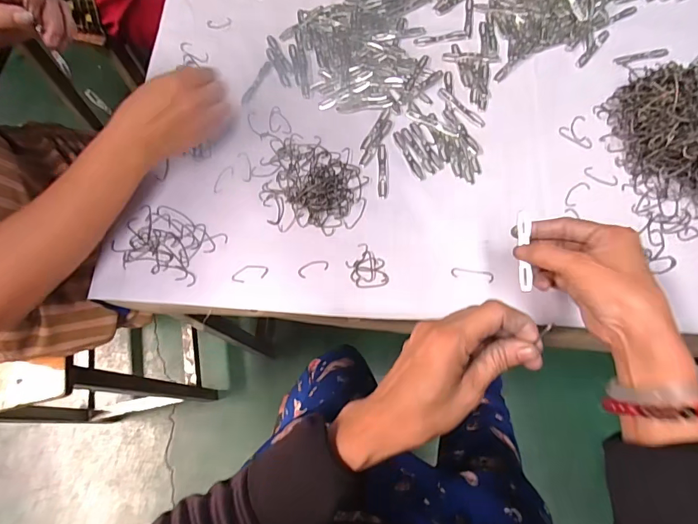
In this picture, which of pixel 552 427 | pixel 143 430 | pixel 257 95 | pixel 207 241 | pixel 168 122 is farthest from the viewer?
pixel 143 430

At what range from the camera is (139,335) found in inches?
48.03

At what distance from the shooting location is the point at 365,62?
20.71 inches

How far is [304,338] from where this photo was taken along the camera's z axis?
1.14m

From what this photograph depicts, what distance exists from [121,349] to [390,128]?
3.537 feet

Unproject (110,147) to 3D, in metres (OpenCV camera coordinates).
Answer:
(-0.226, -0.108, 0.396)

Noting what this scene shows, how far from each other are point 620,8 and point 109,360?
1.36 metres

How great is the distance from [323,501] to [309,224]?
27.8 cm

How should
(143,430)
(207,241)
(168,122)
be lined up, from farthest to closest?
(143,430) > (207,241) > (168,122)

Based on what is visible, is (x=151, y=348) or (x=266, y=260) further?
(x=151, y=348)

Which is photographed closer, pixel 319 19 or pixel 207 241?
pixel 207 241

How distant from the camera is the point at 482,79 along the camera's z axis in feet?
1.71

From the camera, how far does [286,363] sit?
3.754 ft

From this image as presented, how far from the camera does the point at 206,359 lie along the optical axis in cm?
111.9

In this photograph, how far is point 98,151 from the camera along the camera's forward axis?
394 mm

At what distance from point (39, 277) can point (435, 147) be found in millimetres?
420

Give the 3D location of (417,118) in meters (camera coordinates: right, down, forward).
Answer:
(0.083, -0.173, 0.506)

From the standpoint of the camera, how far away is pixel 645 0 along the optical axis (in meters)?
0.55

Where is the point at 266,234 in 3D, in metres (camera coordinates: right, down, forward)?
(-0.091, -0.031, 0.466)

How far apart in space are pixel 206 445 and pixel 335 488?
991 mm

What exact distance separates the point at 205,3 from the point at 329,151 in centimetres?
30.4

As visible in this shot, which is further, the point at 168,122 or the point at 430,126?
the point at 430,126

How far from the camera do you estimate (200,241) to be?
18.38 inches
